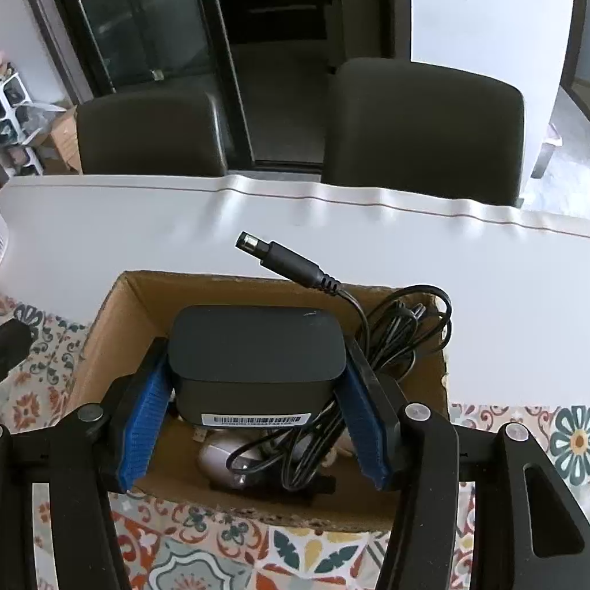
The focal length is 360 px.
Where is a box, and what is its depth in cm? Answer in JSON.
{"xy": [139, 309], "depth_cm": 29.1}
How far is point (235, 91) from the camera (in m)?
1.452
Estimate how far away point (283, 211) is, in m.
0.498
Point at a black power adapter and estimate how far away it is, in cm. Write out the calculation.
Location: (245, 366)
Endpoints: (169, 366), (345, 366)
Size in the image = 345 - 169 = 176 px
Physical size ≈ 5.0 cm
Depth = focal length · physical size / size in the image = 360 · 5.0 / 176 = 10.2 cm
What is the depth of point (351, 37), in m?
1.207
